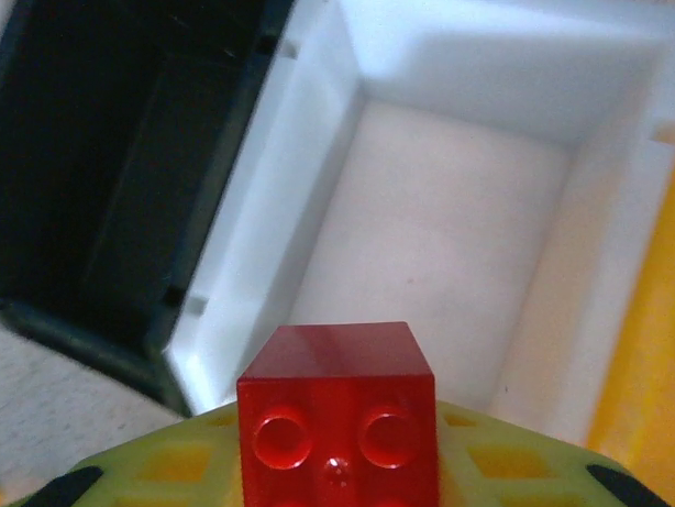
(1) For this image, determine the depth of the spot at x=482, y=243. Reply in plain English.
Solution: From the lens, the spot at x=482, y=243 is about 19.4cm away.
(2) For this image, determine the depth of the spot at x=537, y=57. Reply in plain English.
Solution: From the lens, the spot at x=537, y=57 is about 14.1cm away.
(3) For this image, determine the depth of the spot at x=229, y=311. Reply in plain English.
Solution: From the lens, the spot at x=229, y=311 is about 14.5cm away.
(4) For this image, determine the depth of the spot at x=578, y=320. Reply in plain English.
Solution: From the lens, the spot at x=578, y=320 is about 11.7cm away.
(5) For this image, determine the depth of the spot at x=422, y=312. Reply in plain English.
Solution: From the lens, the spot at x=422, y=312 is about 19.6cm away.
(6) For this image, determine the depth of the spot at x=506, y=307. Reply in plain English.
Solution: From the lens, the spot at x=506, y=307 is about 18.9cm away.
